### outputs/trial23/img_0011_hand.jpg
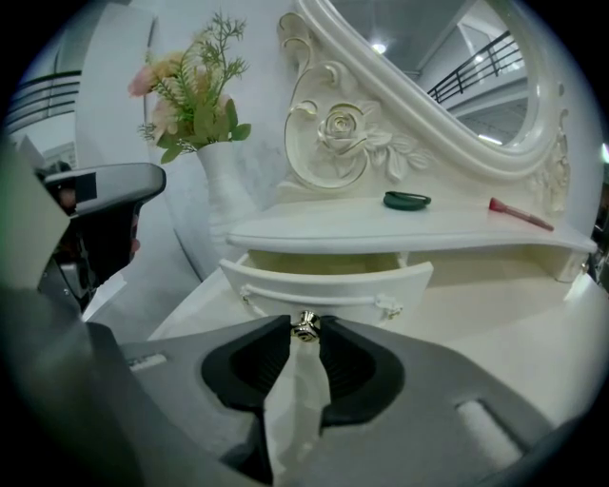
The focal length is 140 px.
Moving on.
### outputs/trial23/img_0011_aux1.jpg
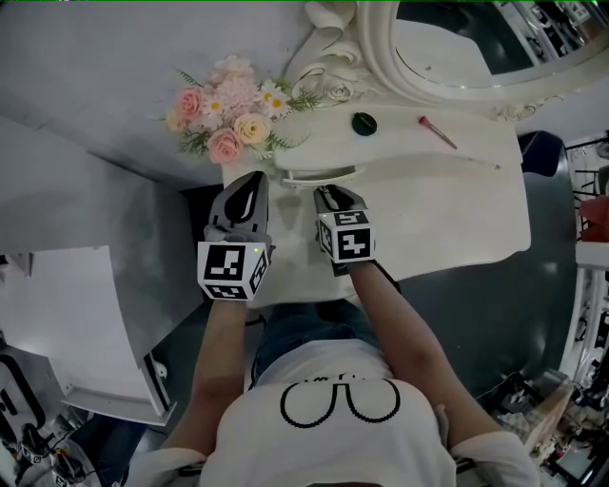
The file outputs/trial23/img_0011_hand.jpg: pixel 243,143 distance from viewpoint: 9.2 inches
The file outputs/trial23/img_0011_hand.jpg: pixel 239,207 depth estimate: 7.6 inches
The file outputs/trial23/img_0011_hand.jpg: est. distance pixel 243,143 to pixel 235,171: 3.8 inches
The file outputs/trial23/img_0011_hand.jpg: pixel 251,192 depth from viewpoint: 11.1 inches
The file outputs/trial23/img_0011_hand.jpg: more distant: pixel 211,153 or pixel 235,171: pixel 235,171
